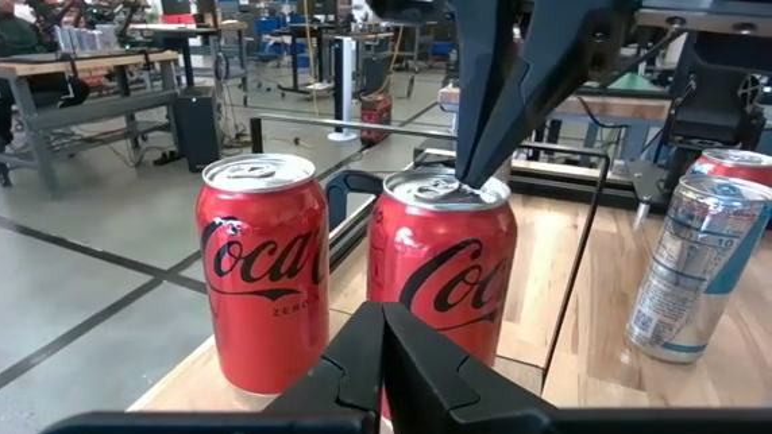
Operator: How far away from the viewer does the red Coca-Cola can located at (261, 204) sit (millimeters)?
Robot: Roughly 192 mm from the viewpoint.
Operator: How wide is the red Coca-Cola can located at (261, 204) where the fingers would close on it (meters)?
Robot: Approximately 0.060 m.
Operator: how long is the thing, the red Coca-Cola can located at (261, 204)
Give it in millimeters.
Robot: I'd put the red Coca-Cola can located at (261, 204) at 127 mm.
